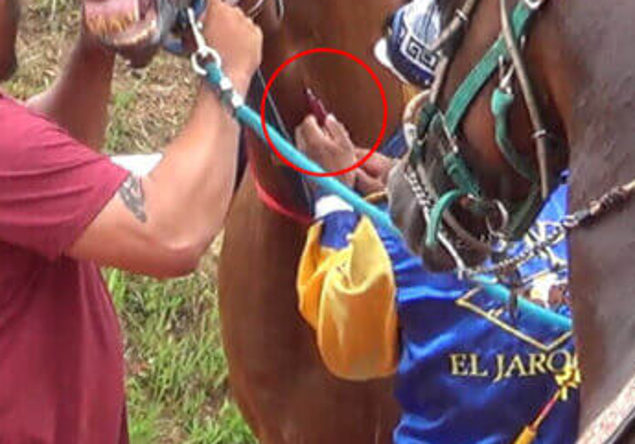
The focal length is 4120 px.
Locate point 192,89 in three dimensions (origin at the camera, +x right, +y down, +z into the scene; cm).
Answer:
(-58, -61, 1895)

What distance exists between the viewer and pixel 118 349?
8050mm

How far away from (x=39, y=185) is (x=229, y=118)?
52 cm

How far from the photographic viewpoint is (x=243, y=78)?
7.90m

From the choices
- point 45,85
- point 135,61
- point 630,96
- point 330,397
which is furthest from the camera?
point 45,85

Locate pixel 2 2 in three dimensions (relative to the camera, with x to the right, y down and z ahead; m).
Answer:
(-0.59, -0.41, 7.71)

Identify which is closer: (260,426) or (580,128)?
(580,128)

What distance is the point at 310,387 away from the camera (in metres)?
9.77

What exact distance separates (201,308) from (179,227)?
9.33 meters

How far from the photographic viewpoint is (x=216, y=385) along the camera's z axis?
1620cm

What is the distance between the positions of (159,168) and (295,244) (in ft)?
7.49

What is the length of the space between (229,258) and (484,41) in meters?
3.25

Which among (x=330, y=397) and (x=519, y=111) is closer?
(x=519, y=111)

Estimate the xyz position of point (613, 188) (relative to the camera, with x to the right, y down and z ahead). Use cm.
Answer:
(48, -5, 672)

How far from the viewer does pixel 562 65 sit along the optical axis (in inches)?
270

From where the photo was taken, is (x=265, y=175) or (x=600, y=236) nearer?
(x=600, y=236)

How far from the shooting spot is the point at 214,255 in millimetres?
17418

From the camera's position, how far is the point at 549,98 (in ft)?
22.9

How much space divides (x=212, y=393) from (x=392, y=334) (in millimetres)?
7604

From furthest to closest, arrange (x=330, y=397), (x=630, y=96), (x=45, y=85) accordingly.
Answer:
(x=45, y=85) > (x=330, y=397) > (x=630, y=96)

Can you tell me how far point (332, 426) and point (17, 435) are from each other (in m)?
2.31

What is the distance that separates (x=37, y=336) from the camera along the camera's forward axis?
7.54 m

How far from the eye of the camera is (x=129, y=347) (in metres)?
16.4
